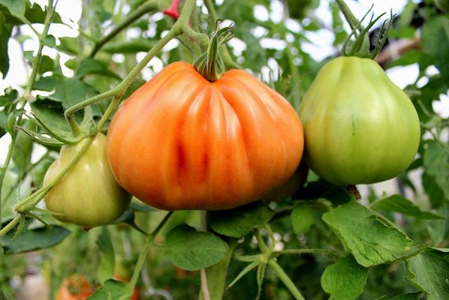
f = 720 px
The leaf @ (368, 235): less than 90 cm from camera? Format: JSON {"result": true}
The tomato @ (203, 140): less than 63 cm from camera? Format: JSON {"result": true}
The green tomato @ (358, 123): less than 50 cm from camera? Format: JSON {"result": true}
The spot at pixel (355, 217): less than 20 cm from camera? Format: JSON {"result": false}
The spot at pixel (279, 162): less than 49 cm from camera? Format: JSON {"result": true}
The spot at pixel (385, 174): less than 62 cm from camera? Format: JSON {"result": true}
